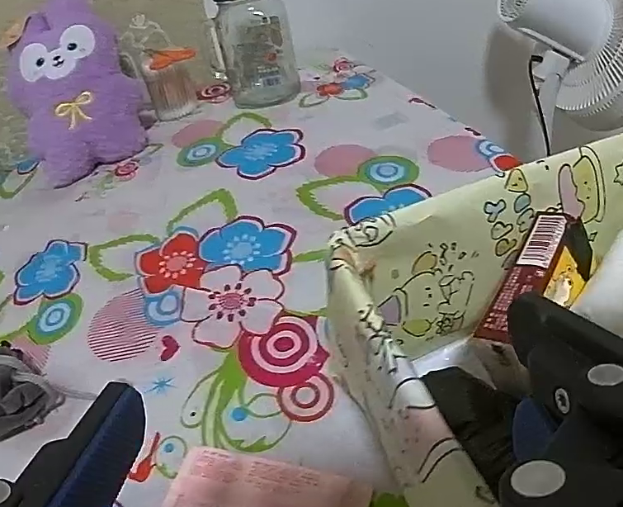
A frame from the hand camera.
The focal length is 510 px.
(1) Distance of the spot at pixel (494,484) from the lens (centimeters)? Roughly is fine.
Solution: 16
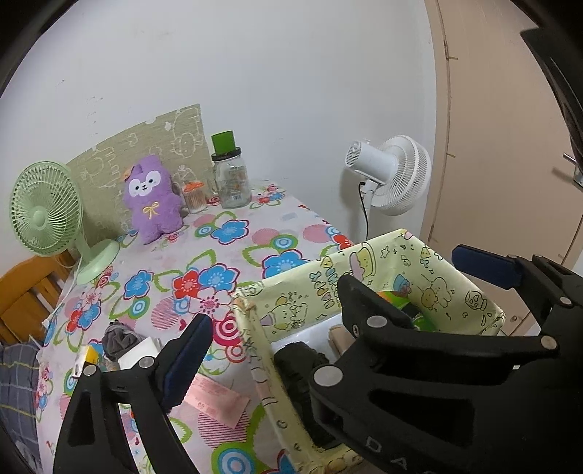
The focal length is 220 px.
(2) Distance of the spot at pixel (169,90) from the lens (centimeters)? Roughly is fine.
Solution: 40
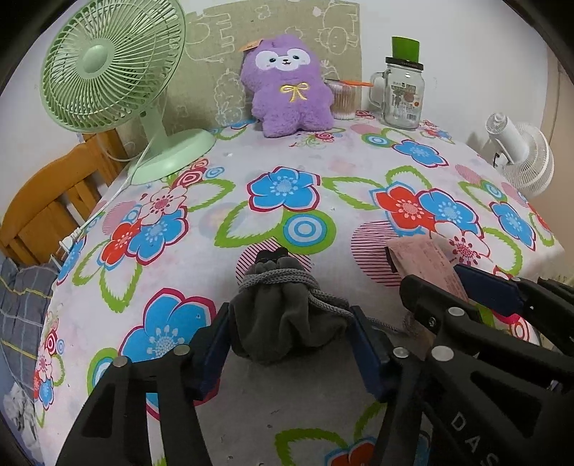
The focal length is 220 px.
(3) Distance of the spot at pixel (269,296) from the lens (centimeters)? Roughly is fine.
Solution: 11
